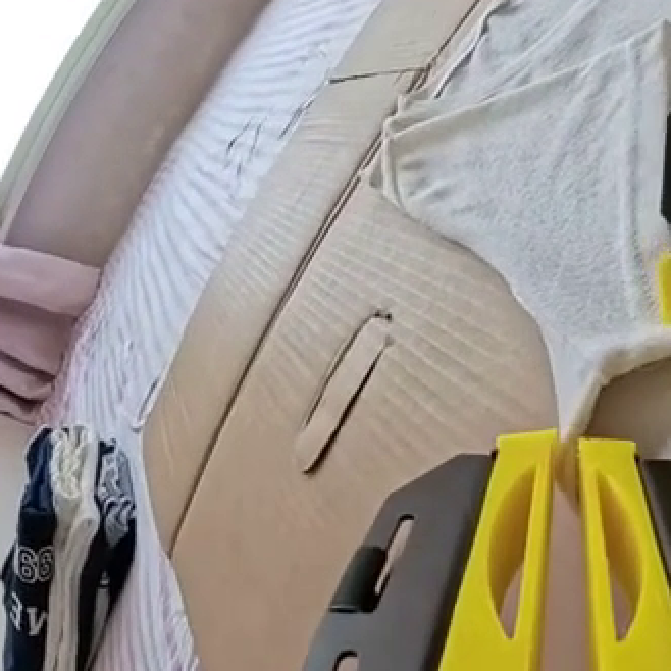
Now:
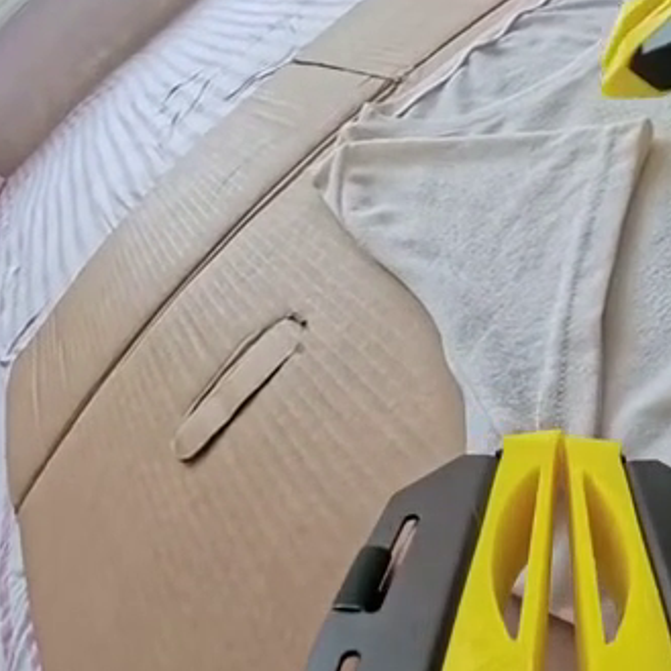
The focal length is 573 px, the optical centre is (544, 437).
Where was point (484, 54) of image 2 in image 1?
[500, 15]
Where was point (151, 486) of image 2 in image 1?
[281, 504]
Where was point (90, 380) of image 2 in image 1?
[212, 422]
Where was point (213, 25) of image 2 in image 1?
[250, 74]
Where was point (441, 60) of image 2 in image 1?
[462, 35]
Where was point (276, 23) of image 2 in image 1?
[306, 54]
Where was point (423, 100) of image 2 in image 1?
[454, 76]
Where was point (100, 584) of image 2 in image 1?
[251, 605]
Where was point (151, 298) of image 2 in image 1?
[251, 334]
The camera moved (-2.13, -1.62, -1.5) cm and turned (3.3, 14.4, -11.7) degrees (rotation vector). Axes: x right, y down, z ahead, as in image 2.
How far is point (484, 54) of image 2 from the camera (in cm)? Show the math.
Match in image 1: (500, 15)
Lens distortion: too large to triangulate
Depth ≈ 49.2 cm
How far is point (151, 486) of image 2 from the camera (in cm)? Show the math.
Match in image 1: (281, 504)
Lens distortion: too large to triangulate
Depth ≈ 39.2 cm
